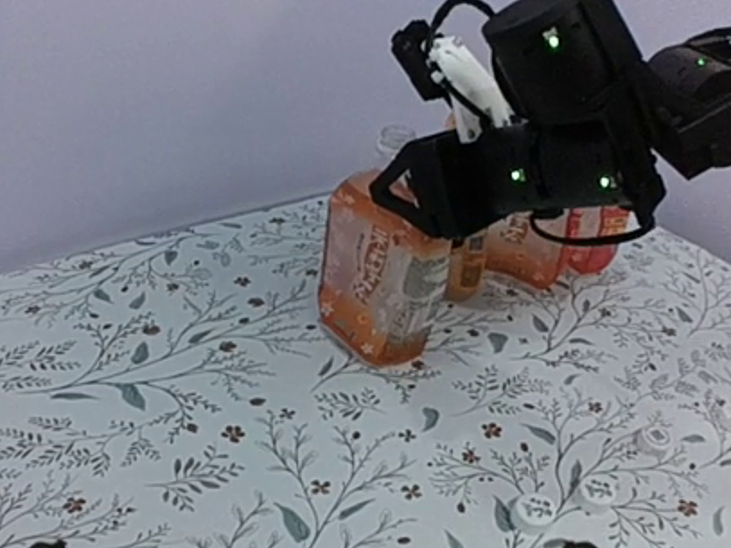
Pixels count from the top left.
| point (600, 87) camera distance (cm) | 29 |
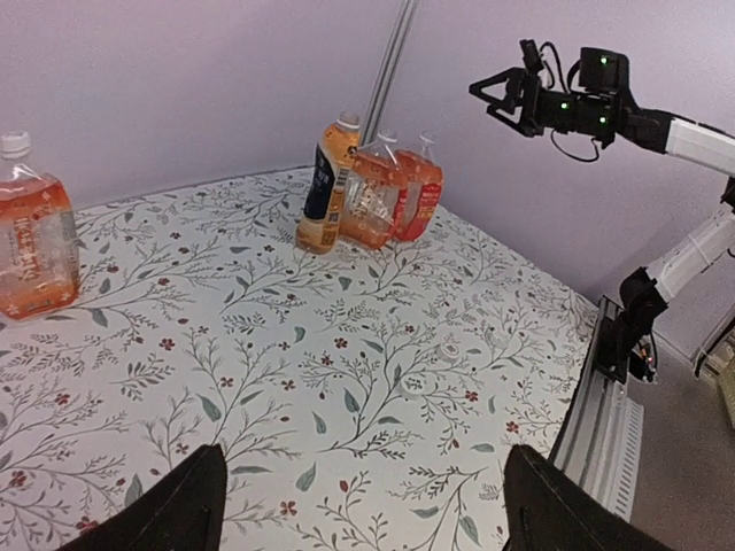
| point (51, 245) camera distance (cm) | 32 |
